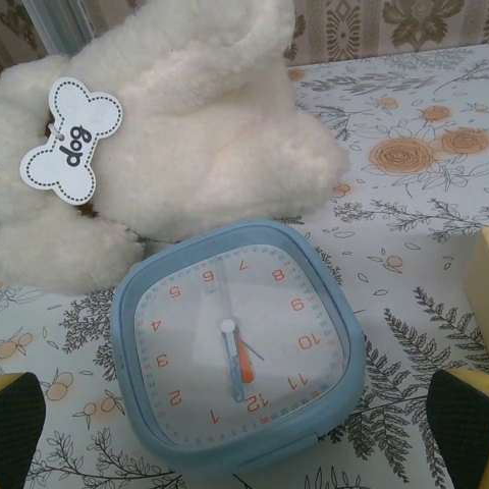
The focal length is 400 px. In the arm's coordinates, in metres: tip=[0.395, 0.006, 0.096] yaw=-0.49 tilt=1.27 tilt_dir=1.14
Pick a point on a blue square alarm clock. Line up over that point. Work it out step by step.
Blue square alarm clock: at (237, 347)
Spot straight below the gripper: (261, 457)
Gap right in the image ≈ -0.006 m
Gap up in the image ≈ 0.040 m
Image right, in the arm's axes = (cos(yaw), sin(yaw)) = (cos(-0.49), sin(-0.49)) = (0.882, -0.471)
Image up, in the arm's axes = (-sin(yaw), cos(yaw)) = (0.471, 0.882)
Move = gap right × image right + gap up × image up = -0.006 × (0.882, -0.471) + 0.040 × (0.471, 0.882) = (0.014, 0.038) m
Goal = tip + move = (0.395, 0.006) + (0.014, 0.038) = (0.409, 0.044) m
Distance to move = √(0.014² + 0.038²) = 0.040 m
Lined up already (within 0.02 m)? 0.040 ≥ 0.02, so no
